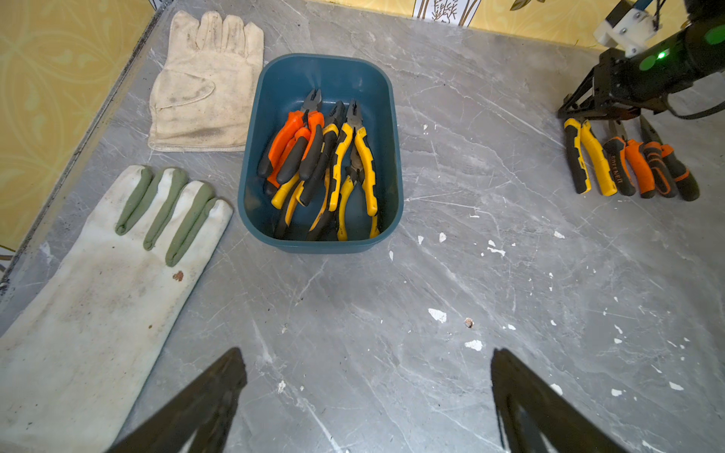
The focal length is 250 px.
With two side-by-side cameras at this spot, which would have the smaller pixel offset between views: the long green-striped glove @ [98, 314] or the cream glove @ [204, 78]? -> the cream glove
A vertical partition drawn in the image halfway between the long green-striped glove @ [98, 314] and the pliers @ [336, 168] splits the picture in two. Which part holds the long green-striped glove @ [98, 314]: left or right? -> left
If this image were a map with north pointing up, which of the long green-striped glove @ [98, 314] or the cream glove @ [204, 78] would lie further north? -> the cream glove
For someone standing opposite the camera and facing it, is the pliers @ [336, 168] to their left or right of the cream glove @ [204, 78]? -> left
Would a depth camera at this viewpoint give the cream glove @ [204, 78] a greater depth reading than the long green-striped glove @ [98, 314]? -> yes
